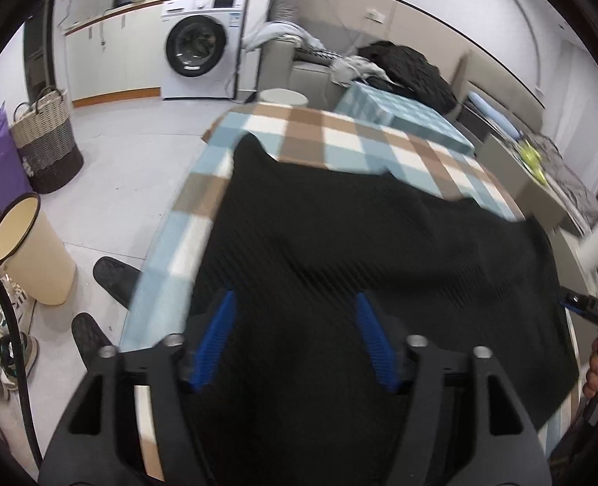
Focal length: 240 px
What's the distance from my viewpoint to the washing machine located at x=201, y=41? Use cm. Answer in JSON.
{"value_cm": 130.7}

Can you tell how far the black ribbed knit garment located at x=360, y=236 is from the camera? Use cm. Answer in JSON.
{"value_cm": 23.3}

dist the washing machine located at x=201, y=41 to the point at x=291, y=311? Use cm. Answer in JSON.
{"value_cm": 217.4}

distance from camera to the point at x=291, y=311? Use cm. Answer in JSON.
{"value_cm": 18.0}

Under 90 cm from the camera, the point at x=435, y=63? Answer in JSON.
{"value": false}

